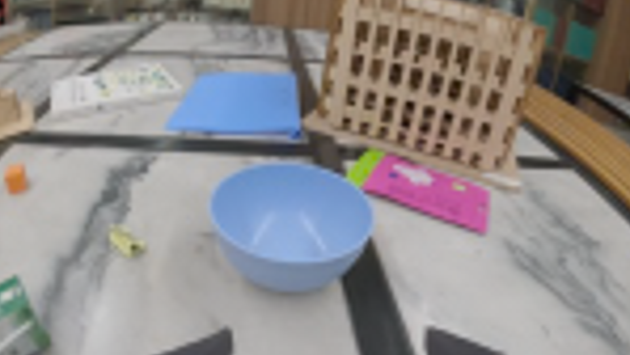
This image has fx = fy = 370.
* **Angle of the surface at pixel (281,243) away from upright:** 77°
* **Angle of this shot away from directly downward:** 59°
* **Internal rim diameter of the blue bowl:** 14.0 cm
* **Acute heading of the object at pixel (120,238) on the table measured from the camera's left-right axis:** 27°
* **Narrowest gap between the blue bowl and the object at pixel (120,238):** 8.0 cm
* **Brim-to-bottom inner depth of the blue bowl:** 6.3 cm
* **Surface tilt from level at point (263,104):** 5°
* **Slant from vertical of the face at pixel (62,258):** 90°
